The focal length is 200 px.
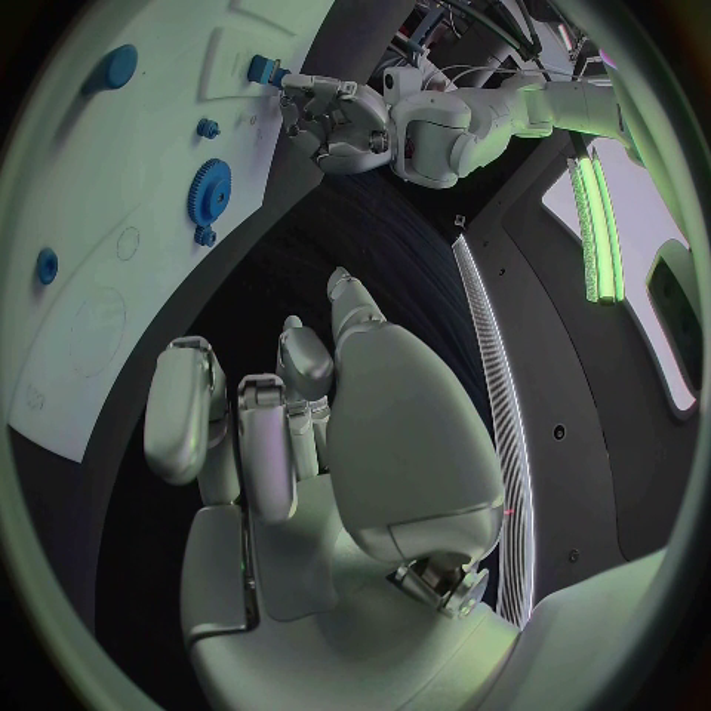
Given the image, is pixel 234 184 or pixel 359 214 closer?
pixel 234 184

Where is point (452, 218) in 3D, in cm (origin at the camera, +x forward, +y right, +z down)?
(239.3, 146.7, -157.0)

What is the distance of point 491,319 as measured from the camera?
5.480ft

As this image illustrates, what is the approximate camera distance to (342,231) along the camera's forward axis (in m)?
1.11

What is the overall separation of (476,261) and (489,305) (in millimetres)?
681

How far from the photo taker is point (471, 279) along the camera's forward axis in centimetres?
208.9

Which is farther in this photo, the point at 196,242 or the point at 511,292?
the point at 511,292

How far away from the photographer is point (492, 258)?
1.89 m

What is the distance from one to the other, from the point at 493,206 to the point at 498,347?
182.4 centimetres

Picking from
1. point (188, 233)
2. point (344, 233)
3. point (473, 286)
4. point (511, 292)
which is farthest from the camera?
point (473, 286)

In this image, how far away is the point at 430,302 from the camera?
1.42 metres

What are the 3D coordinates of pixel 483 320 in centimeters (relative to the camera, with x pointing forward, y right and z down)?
(175.2, 135.3, -28.0)

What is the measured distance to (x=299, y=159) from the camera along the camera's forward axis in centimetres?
35.4

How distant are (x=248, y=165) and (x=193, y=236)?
107mm

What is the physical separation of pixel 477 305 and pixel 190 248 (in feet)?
7.68

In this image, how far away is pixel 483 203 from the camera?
2.20 meters

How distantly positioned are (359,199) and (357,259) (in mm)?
734

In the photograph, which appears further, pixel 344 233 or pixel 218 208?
pixel 344 233

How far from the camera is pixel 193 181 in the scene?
127mm

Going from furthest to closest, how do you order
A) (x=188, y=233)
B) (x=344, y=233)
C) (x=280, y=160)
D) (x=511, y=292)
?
(x=511, y=292) > (x=344, y=233) > (x=280, y=160) > (x=188, y=233)

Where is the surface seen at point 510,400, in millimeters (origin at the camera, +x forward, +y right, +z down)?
(1247, 1246, 284)

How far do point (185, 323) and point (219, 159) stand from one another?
0.20 m

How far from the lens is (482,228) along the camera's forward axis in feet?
7.16
